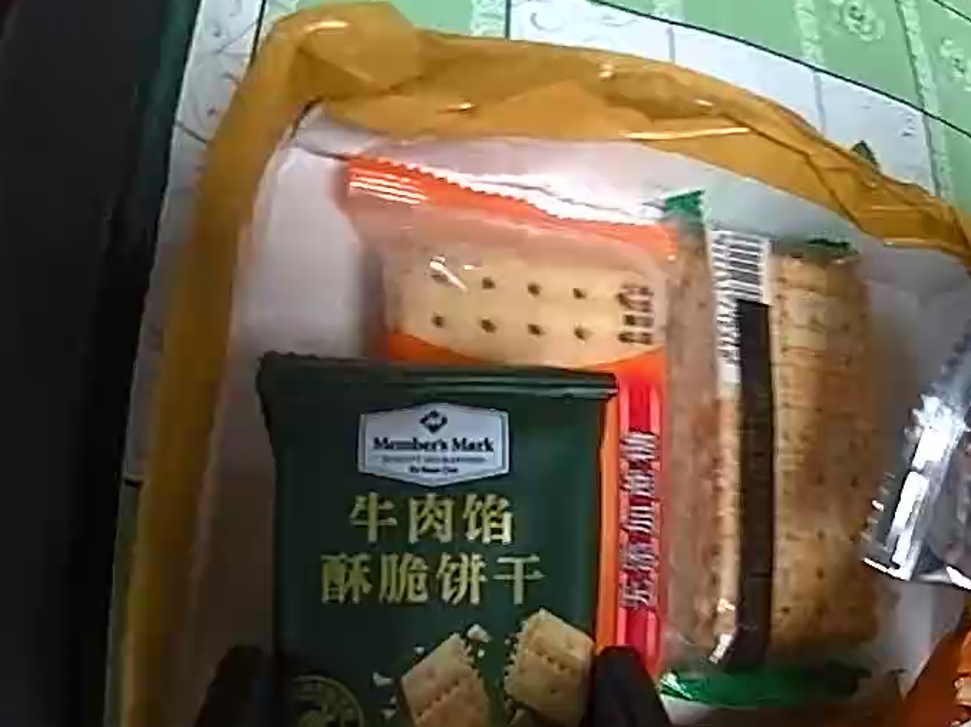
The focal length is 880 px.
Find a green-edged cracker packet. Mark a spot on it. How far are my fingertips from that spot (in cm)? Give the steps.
Where the fingertips would meet: at (426, 683), depth: about 13.1 cm
Green-edged cracker packet: at (439, 501), depth: about 11.9 cm
Ahead = object depth - fingertip depth = 11.9 - 13.1 = -1.2 cm
Right of the fingertips: about 0.2 cm
Down from the fingertips: about -2.8 cm
Total distance = sqrt(ahead^2 + right^2 + down^2) = sqrt((-1.2)^2 + 0.2^2 + (-2.8)^2) = 3.1 cm
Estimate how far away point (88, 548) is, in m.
0.151
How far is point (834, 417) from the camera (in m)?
0.177
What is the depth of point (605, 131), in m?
0.162
